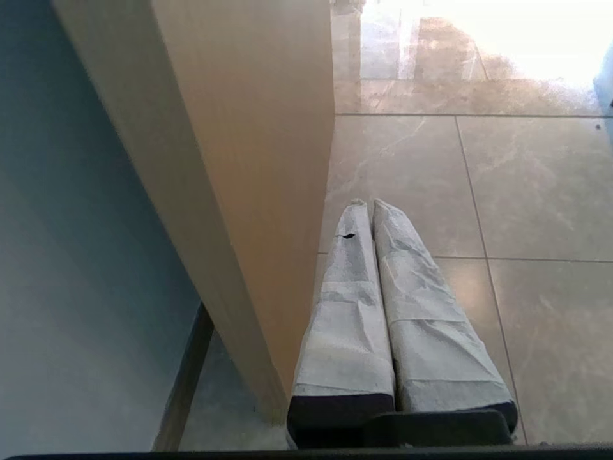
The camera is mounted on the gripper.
closer to camera: pixel (149, 306) or the brown door at (257, 160)? the brown door at (257, 160)
Estimate the distance between the camera and pixel (595, 42). In millimeters, please. 1681 mm
Pixel (300, 29) further away than pixel (211, 160)? (Y/N) Y
Tell me: pixel (603, 185) or pixel (142, 112), which is nearer the camera? pixel (142, 112)
camera to pixel (264, 206) distance pls
In millimeters, please. 482 mm
What is the distance between the brown door at (257, 160) and pixel (264, 206), measured point to point? In millimeters, please. 58 mm
